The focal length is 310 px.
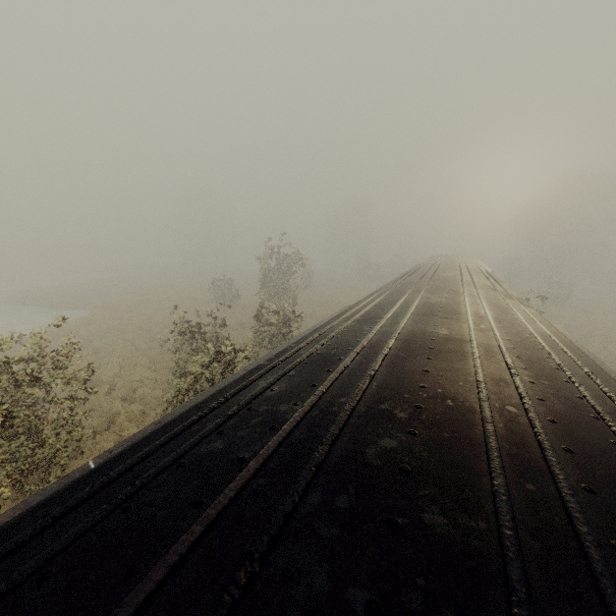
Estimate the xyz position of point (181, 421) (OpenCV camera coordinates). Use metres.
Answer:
(-0.95, 0.86, 2.36)

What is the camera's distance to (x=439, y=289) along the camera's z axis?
7369 millimetres

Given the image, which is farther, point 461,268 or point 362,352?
point 461,268

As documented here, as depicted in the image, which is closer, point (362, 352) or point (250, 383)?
point (250, 383)

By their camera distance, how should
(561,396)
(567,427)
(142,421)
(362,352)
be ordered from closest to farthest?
(567,427), (561,396), (362,352), (142,421)

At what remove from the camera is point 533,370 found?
9.95 ft

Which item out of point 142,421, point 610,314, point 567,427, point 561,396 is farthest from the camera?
point 610,314

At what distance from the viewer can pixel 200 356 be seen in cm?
1093

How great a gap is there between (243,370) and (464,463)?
7.53 ft

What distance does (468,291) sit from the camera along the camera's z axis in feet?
24.0

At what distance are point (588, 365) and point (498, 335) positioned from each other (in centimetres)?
91

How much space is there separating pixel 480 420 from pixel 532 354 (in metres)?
2.04

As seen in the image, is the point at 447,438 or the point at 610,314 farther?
the point at 610,314

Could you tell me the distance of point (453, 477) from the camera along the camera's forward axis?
1542mm

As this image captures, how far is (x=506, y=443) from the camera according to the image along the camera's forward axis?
72.5 inches

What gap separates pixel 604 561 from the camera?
117cm

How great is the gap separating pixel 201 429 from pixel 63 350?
7.46 m
